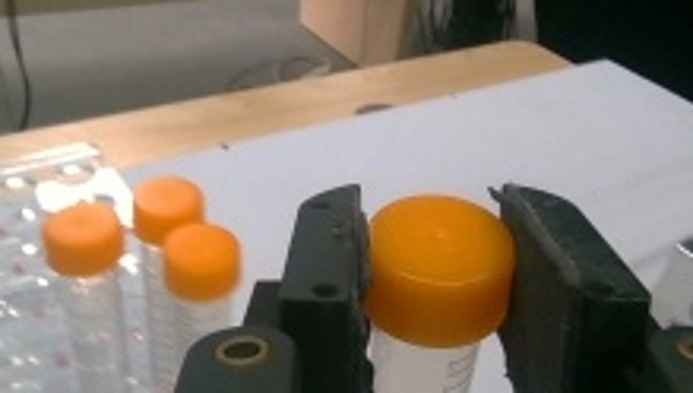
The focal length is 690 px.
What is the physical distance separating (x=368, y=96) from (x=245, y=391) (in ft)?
1.729

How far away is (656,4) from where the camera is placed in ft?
4.128

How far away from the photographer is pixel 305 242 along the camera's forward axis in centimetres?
9.2

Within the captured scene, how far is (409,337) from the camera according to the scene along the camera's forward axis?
96 millimetres

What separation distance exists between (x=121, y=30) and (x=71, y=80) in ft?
1.280

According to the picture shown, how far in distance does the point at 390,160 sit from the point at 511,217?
359 millimetres

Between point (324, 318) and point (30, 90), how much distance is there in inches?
78.93

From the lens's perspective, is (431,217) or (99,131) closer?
(431,217)

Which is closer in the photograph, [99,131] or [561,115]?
[99,131]

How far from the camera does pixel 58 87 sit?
1910 mm

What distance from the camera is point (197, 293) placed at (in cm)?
18.2

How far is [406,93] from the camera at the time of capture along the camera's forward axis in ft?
1.946

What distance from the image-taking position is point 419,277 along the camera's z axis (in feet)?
0.308

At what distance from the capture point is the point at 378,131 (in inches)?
19.40

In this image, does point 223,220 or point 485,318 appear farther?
point 223,220

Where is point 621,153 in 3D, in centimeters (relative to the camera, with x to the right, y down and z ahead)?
(20.4, -3.1, 50.5)

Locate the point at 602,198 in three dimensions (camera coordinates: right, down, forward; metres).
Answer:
(0.171, 0.001, 0.453)
